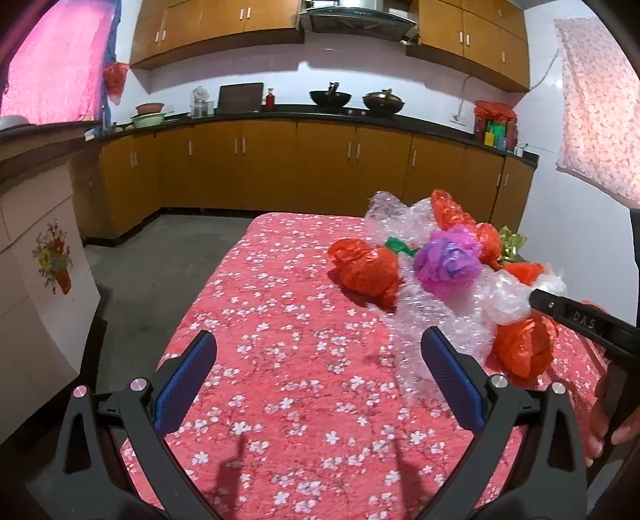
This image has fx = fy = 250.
Compute the norm of the vector from the red flowered table near <280, 320> to the spot at pixel <337, 333>.
a: 10.2 inches
b: 6.2 inches
c: 2.4 inches
d: 3.8 inches
Answer:
c: 2.4 inches
What's the distance between the spot at pixel <295, 305> and the spot at pixel <334, 245>?
a: 5.4 inches
b: 2.3 inches
c: 8.4 inches
d: 3.5 inches
Answer:
d: 3.5 inches
Using depth, how far is the spot at pixel <455, 104> from the spot at pixel <267, 137>?
a: 41.0 inches
b: 25.1 inches
c: 109.8 inches
d: 67.1 inches
Answer:
d: 67.1 inches
Range to the red flowered table near <280, 320>?
a: 16.9 inches
b: 5.6 inches
c: 9.7 inches
d: 3.2 inches
Answer:
c: 9.7 inches
